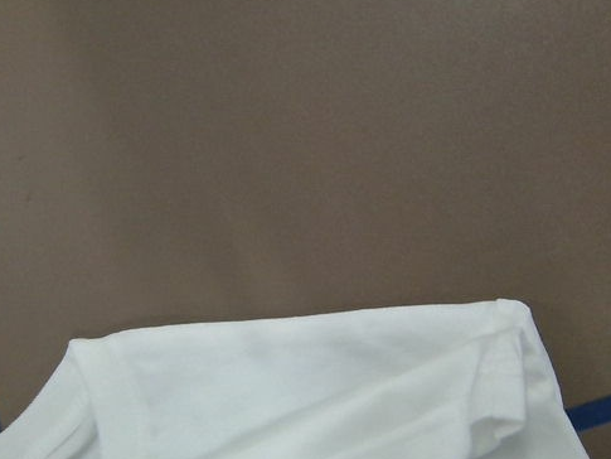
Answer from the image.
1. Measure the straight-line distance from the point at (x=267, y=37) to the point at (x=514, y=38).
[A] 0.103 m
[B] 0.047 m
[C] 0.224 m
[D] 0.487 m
[A] 0.103 m
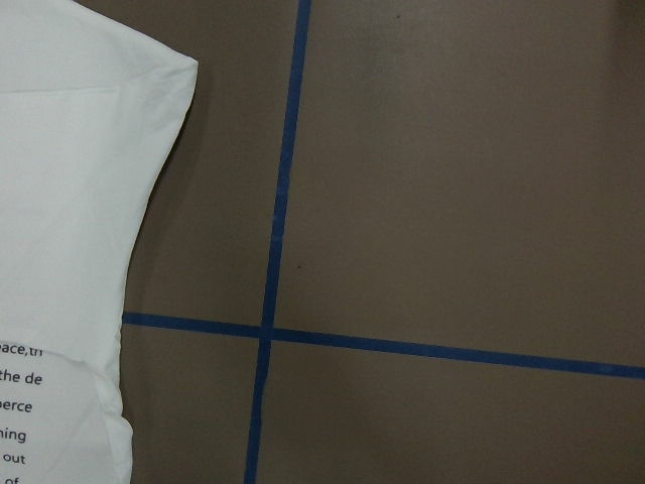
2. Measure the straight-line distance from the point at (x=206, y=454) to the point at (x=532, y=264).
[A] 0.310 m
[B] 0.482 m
[A] 0.310 m
